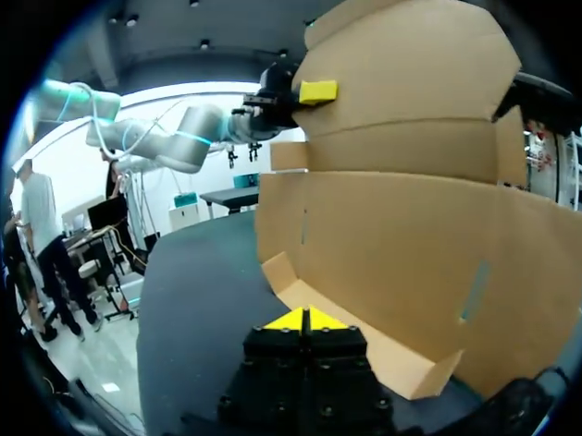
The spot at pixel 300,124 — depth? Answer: roughly 0.226 meters
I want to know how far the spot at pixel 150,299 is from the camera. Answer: roughly 0.218 meters
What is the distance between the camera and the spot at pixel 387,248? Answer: roughly 0.136 meters
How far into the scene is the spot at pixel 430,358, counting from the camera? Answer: roughly 0.092 meters
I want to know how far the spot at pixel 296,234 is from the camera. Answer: roughly 0.240 meters
